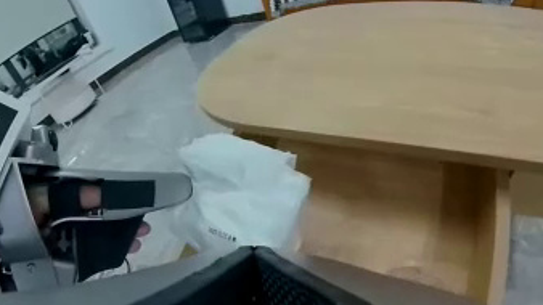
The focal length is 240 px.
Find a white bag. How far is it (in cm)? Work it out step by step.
Pixel: (249, 198)
Endpoints: (195, 192), (308, 195)
Apparent span = √((308 − 195)² + (195 − 192)²) = 113 px
Actual span ≈ 9.0 cm
Depth = focal length × actual span / apparent span = 240 × 9.0 / 113 = 19.1 cm
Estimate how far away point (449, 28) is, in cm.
34.5
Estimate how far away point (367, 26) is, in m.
0.425
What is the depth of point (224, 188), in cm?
19.0
